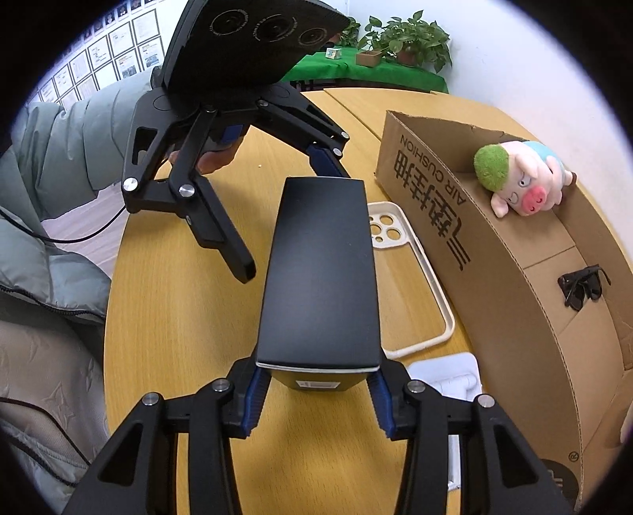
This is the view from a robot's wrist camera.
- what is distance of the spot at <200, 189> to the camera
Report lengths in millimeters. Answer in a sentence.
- Relative to the camera, the spot at <200, 189> sits at a depth of 96 millimeters.
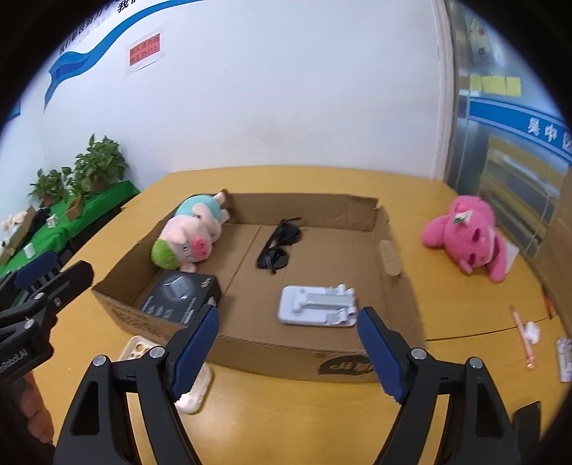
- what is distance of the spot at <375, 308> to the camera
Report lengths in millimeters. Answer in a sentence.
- Relative to the camera, the spot at <375, 308> sits at a depth of 300 millimeters.
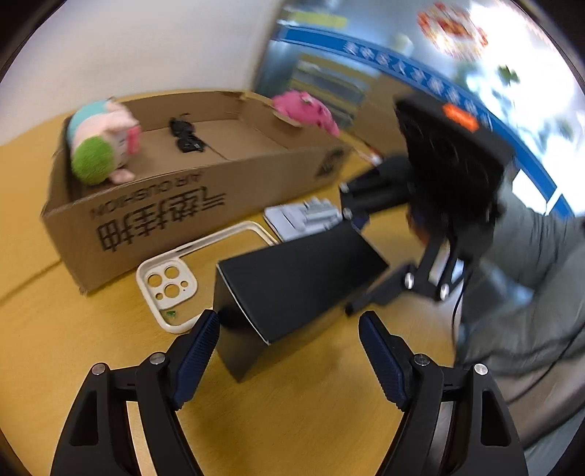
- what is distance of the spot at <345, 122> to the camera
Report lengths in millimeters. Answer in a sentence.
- Relative to the camera, the spot at <345, 122> sits at a depth of 929 millimeters.
